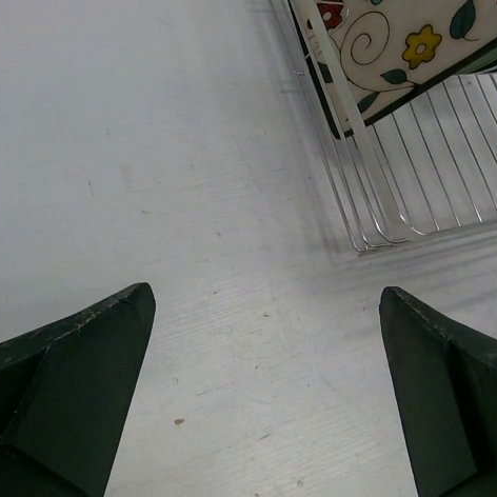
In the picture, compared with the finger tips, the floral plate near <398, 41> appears higher.
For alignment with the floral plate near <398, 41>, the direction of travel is right.
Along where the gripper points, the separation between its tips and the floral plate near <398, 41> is 283 millimetres.
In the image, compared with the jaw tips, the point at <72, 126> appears higher.
